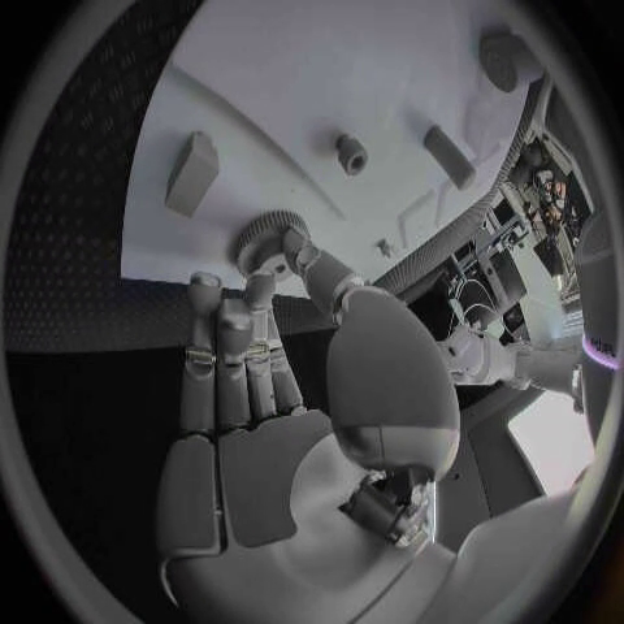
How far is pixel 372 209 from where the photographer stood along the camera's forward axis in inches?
5.71

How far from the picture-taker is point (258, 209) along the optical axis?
0.102m

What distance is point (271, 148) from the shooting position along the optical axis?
0.238ft

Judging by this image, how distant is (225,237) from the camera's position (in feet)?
0.353

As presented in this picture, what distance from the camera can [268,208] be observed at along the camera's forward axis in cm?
10.5

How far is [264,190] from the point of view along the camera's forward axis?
9.2 centimetres

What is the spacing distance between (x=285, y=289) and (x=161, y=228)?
0.499ft

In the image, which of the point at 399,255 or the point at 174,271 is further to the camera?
the point at 399,255

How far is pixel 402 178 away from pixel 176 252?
0.570ft

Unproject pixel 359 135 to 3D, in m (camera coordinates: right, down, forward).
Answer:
(0.027, -0.072, 0.070)

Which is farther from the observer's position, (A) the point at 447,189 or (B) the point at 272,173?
(A) the point at 447,189

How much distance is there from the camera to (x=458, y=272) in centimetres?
94.9

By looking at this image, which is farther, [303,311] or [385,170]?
[303,311]

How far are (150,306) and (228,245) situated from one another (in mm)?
94

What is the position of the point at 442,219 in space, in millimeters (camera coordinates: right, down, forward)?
(226, -124, 226)

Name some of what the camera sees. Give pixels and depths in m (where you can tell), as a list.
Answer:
- board [260,78]
- gear [267,239]: 0.114 m

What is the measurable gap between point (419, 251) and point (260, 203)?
369 mm

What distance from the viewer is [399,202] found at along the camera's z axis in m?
0.152
